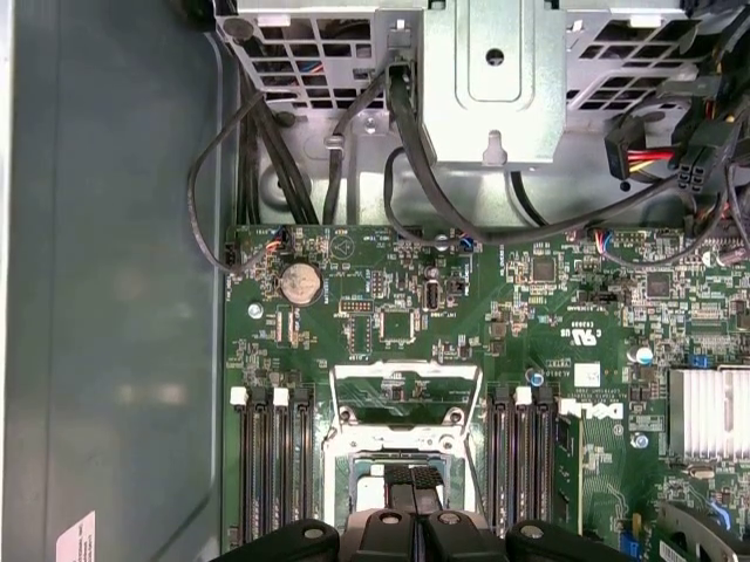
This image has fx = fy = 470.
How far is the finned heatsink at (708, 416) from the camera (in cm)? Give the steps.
True size ≈ 4.4 cm
Opposite edges: (708, 369), (708, 459)
Apparent size = 459 - 369 = 90 px
Distance = focal length * true size / apparent size = 470 * 4.4 / 90 = 23.0 cm
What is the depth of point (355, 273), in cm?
23.7
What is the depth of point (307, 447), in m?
0.233
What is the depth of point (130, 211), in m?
0.154
